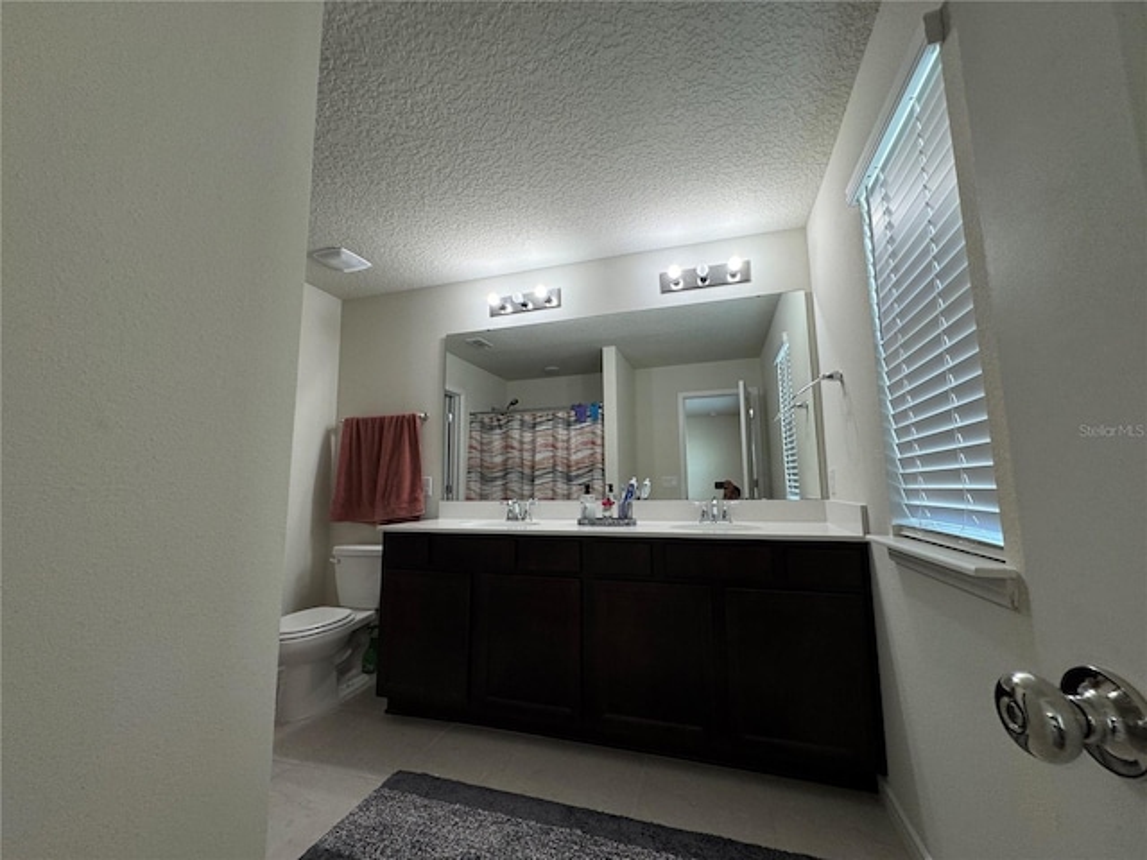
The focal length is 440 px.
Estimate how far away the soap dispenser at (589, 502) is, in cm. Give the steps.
Edges: (587, 483), (588, 520)
Actual size ~ 19.5 cm
Size in the image = sqrt((588 - 587)**2 + (520 - 483)**2) = 37 px
Depth = focal length * actual size / size in the image = 440 * 19.5 / 37 = 231.9 cm
